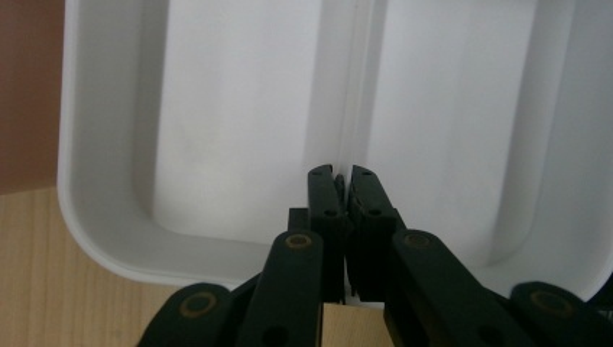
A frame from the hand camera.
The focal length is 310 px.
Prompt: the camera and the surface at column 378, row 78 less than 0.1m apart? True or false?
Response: false

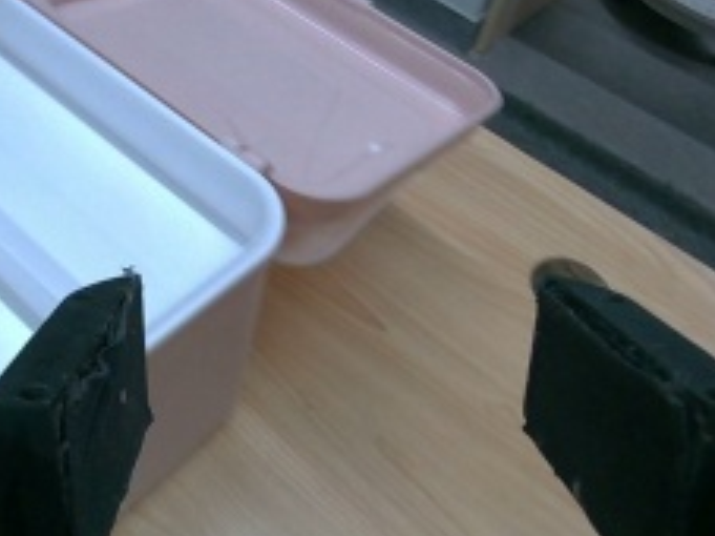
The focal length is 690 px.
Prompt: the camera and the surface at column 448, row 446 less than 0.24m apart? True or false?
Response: false

